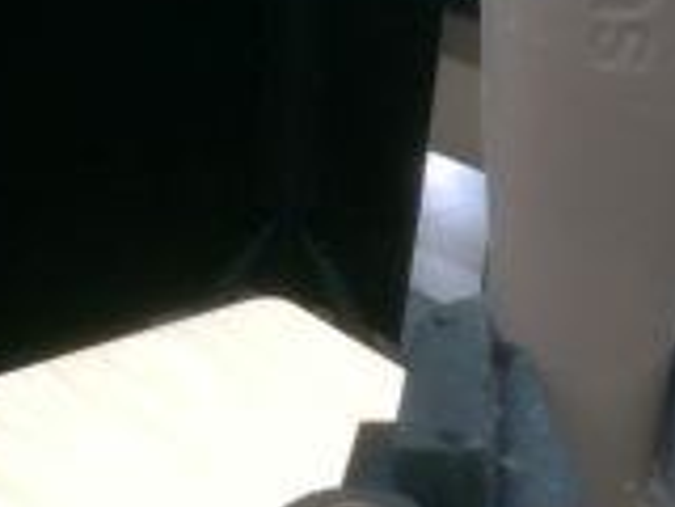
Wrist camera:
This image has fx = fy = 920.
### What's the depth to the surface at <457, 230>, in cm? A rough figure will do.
271 centimetres

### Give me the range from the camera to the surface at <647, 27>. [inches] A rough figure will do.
3 inches

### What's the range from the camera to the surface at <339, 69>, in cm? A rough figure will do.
170 centimetres

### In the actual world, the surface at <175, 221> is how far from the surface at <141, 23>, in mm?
348 millimetres

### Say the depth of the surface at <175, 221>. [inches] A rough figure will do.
66 inches

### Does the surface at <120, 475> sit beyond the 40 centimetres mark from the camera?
Yes

